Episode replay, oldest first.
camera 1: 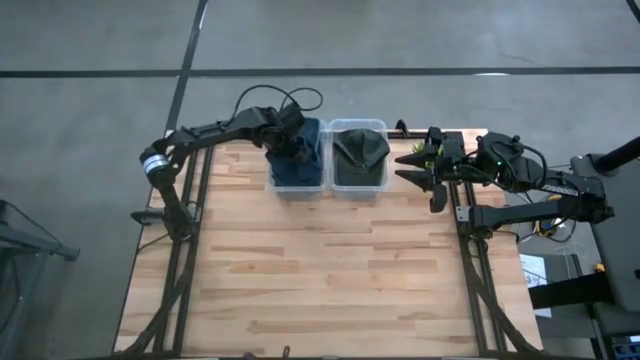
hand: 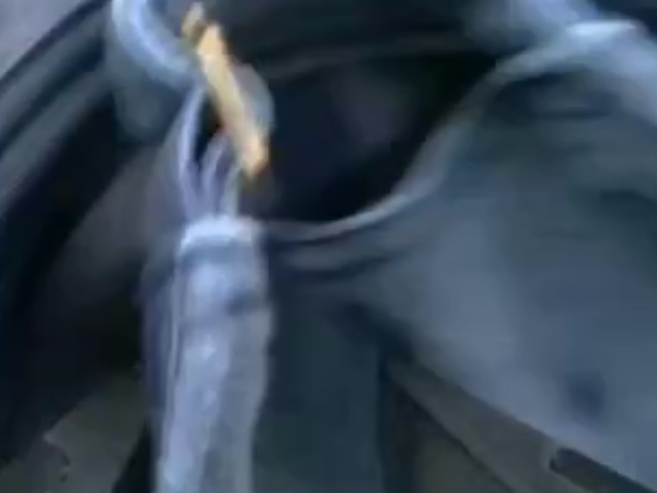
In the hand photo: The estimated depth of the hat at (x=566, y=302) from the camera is 14.4 cm.
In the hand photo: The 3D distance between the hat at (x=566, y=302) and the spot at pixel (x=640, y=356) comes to 1.8 cm.
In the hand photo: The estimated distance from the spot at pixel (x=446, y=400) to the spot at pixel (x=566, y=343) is 6.2 cm.
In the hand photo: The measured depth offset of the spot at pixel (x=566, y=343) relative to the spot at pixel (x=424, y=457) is 5.5 cm.
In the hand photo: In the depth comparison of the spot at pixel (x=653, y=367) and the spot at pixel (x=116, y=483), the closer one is the spot at pixel (x=116, y=483).
